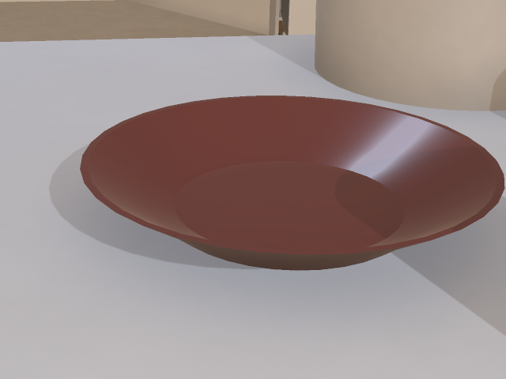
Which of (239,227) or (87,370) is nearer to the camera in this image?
(87,370)

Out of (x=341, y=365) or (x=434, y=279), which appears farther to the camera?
(x=434, y=279)

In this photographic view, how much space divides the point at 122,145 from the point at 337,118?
0.345ft

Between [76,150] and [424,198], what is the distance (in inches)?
6.58

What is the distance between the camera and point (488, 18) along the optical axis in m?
0.47

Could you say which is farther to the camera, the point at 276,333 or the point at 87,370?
the point at 276,333

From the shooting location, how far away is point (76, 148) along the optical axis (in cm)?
42.4

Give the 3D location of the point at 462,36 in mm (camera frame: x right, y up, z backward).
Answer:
(112, 82, -474)

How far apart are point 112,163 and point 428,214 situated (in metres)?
0.13

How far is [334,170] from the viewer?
395 mm

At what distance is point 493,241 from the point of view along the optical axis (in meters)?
0.34

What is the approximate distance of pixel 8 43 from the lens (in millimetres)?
602

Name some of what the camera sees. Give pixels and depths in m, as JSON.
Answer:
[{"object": "plate", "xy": [292, 178], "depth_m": 0.385}]

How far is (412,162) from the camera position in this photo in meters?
0.39

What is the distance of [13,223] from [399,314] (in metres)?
0.16

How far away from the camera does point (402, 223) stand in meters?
0.35

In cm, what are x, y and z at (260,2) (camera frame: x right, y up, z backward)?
(3.4, 85.0, -401.8)

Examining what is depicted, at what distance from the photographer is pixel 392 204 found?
36.2 centimetres
